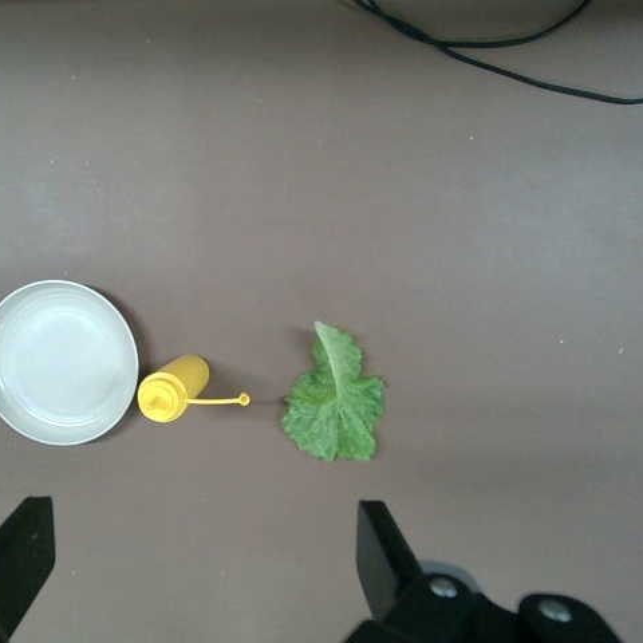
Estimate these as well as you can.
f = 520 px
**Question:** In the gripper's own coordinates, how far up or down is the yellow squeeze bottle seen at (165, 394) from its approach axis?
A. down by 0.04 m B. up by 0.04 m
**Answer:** A.

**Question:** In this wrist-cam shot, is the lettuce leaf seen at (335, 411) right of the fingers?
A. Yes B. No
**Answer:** A.

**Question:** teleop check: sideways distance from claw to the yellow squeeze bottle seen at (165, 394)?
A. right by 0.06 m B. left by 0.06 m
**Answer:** B.

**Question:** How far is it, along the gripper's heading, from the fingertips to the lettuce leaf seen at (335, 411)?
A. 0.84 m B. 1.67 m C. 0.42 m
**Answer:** C.

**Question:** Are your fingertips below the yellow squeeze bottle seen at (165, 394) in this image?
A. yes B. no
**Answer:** A.

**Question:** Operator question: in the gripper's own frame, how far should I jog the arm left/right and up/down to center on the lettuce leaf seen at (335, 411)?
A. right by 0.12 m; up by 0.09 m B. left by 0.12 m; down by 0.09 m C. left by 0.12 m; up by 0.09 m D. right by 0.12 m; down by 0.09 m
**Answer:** D.

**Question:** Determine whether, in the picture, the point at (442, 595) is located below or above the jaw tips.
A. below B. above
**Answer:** A.

